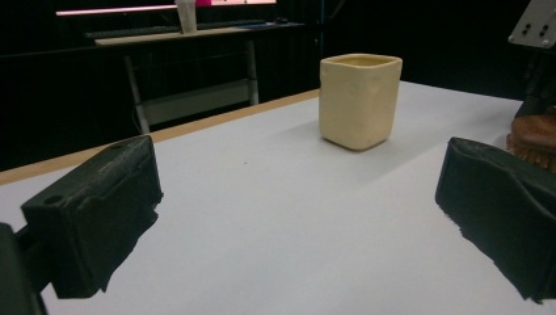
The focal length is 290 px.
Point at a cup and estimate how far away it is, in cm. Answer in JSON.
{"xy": [359, 75], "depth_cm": 32.6}
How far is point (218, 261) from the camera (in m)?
0.225
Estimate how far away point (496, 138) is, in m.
0.396
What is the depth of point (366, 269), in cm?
21.3
